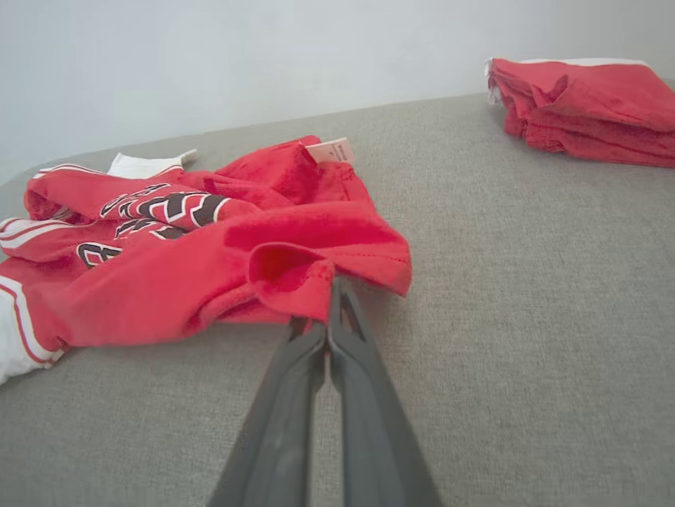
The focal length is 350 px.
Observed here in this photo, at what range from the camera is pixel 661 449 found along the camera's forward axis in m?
0.134

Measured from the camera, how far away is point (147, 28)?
59.3 cm

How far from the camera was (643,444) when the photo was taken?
0.450 ft

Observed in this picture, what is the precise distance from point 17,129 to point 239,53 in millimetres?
587

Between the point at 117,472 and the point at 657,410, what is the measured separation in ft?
0.915

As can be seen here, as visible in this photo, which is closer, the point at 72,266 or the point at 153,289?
the point at 153,289

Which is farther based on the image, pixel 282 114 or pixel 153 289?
pixel 282 114

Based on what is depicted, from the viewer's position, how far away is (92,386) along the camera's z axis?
22.4 cm

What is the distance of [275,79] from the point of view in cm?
61.3

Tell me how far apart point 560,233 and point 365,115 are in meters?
0.282

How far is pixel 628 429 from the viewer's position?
0.142 metres

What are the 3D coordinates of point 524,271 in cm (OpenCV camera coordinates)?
(11.7, 1.1, 21.1)

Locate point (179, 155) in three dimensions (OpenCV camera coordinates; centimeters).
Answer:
(-19.8, -12.3, 44.1)

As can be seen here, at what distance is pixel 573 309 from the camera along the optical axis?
18.8 cm

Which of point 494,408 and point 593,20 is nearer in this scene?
point 494,408

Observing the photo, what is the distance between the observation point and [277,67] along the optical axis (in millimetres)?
601

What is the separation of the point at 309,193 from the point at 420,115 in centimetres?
20.8

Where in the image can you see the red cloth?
[204,254]
